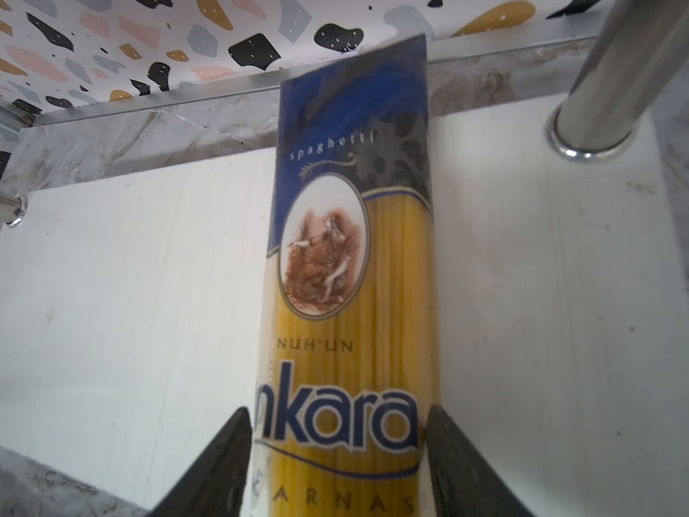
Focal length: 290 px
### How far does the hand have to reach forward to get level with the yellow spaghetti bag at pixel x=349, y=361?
0.6 cm from the fingertips.

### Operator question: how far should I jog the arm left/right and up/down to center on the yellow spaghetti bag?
Move 0.3 cm right and 1.9 cm up to align with the yellow spaghetti bag.

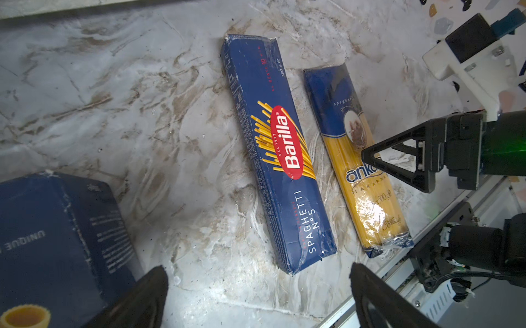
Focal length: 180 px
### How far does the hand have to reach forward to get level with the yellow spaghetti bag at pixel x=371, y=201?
15.7 cm from the fingertips.

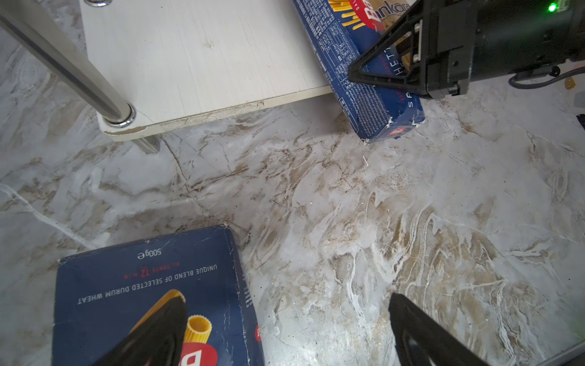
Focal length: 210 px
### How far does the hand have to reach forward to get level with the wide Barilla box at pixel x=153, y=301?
4.9 cm from the fingertips.

